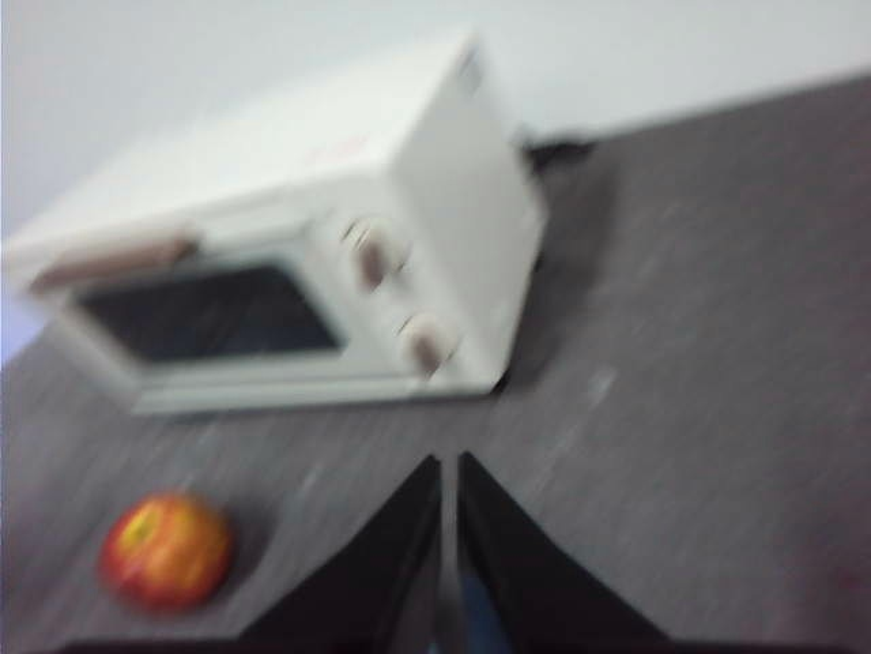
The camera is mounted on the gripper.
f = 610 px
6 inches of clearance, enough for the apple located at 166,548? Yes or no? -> Yes
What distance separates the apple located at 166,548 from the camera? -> Approx. 369 millimeters
